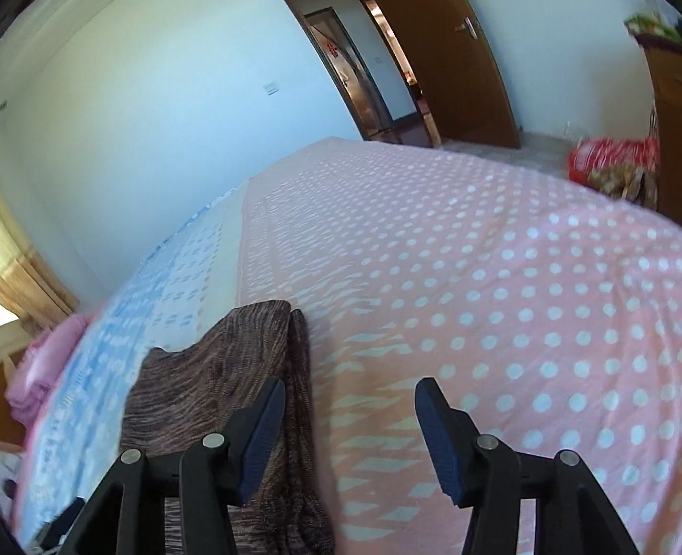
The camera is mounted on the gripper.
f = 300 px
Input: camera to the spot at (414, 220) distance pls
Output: 29.7 centimeters
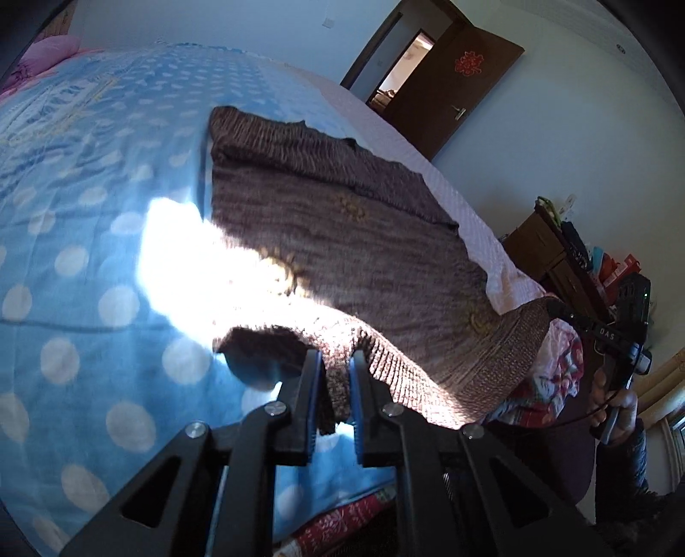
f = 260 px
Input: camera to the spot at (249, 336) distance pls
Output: 14.2 centimeters
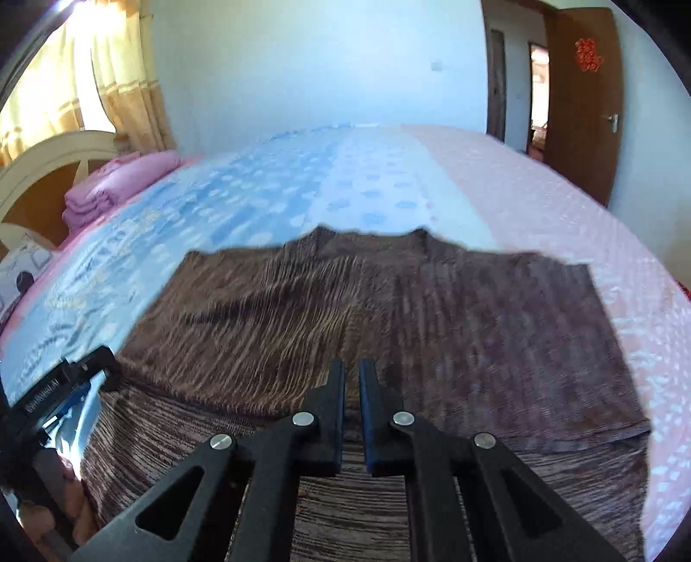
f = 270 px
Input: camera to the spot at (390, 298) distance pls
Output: 18.2 centimeters
